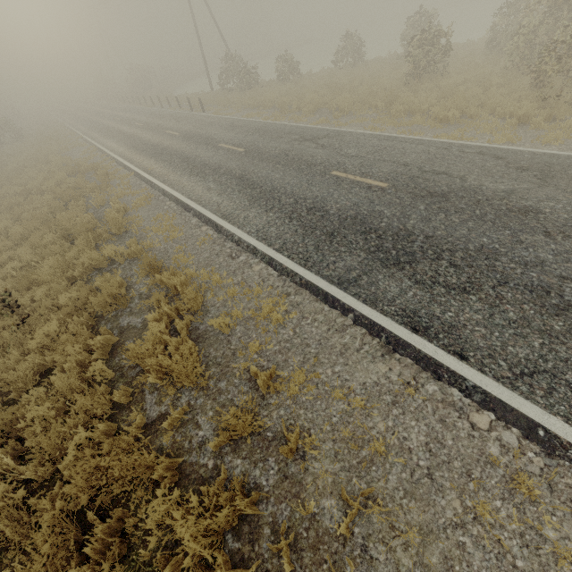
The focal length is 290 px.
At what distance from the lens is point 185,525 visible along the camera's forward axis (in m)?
2.85

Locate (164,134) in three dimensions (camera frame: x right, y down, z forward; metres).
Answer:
(-7.58, -9.42, 17.78)

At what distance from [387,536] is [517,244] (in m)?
4.99

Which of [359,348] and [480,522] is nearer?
[480,522]

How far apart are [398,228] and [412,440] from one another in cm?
417

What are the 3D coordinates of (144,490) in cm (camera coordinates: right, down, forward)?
(-185, 267, 374)

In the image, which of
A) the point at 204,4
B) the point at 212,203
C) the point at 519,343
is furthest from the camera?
the point at 204,4

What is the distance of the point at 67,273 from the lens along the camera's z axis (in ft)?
25.8

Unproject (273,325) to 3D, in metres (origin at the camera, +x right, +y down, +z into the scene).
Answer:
(-0.23, 0.71, 5.12)

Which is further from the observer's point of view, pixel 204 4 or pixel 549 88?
pixel 204 4

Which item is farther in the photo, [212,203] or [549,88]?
[549,88]

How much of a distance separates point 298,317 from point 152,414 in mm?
2791

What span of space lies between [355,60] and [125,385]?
91.5 ft

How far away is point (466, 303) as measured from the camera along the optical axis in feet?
14.5

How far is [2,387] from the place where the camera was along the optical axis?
559 centimetres

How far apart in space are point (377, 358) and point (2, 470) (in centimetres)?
553

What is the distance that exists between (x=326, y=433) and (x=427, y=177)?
6.82m

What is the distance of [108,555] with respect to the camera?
307 cm

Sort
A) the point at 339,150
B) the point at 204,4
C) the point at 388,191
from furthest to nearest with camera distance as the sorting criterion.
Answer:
the point at 204,4 → the point at 339,150 → the point at 388,191

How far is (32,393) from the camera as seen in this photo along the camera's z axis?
5332 mm

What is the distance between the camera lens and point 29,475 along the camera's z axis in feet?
12.9

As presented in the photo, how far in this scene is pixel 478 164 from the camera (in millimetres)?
7516
